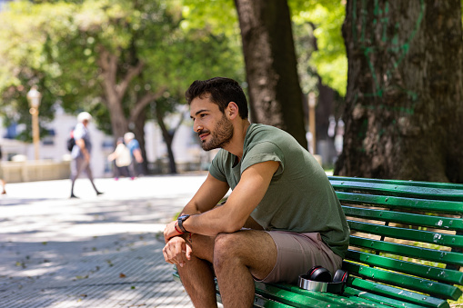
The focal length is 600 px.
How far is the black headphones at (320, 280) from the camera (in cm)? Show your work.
Edges: (299, 276), (346, 283)
Actual size: about 22.3 cm
Apparent size = sqrt((346 - 299)^2 + (283 - 276)^2) = 48 px
Depth = focal length * actual size / apparent size = 600 * 22.3 / 48 = 278.8 cm
